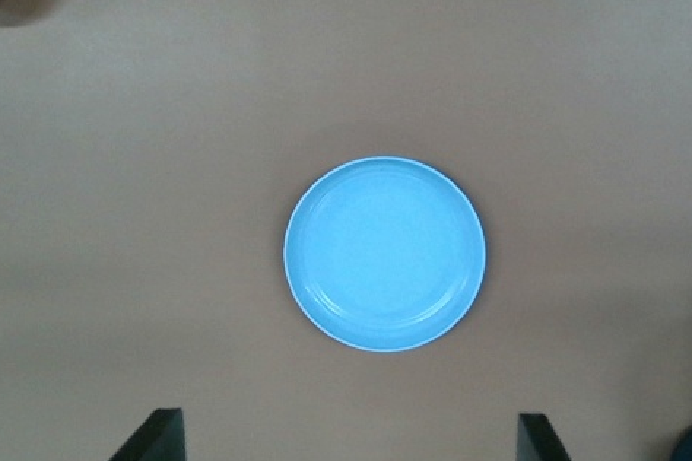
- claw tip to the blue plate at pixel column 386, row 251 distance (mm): 412
